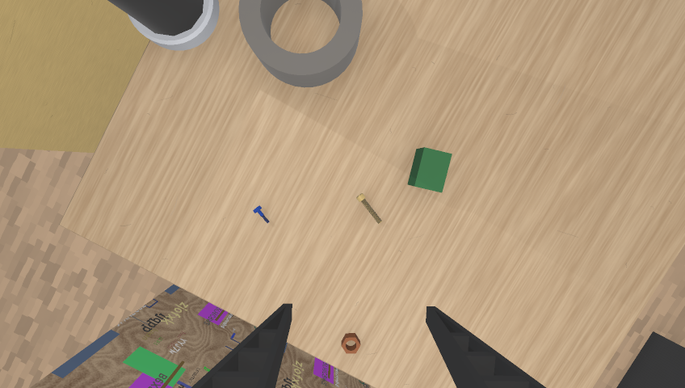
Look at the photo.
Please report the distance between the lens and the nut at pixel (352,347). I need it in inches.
14.8
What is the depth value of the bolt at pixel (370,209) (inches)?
14.3
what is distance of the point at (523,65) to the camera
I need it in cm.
35.8
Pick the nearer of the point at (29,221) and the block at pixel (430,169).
block at pixel (430,169)
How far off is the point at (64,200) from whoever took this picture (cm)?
112.7
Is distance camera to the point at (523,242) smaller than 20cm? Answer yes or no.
no
